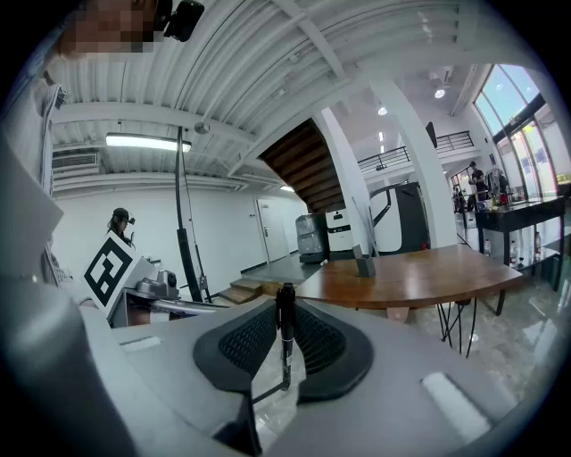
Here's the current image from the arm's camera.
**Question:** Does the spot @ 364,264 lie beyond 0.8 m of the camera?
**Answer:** no

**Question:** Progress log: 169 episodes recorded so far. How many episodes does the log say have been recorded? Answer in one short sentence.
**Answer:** The log says 169 episodes have been recorded.

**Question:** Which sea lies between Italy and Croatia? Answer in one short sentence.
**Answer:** The Adriatic Sea lies between Italy and Croatia.

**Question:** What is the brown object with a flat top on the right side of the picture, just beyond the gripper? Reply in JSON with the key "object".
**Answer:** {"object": "wooden table"}

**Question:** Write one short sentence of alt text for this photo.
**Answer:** A fisheye view past a gripper into a bright, white-walled room with a high ceiling and large windows.

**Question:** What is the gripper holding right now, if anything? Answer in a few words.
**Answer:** Nothing, it's empty.

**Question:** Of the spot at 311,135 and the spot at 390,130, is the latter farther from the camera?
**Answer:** yes

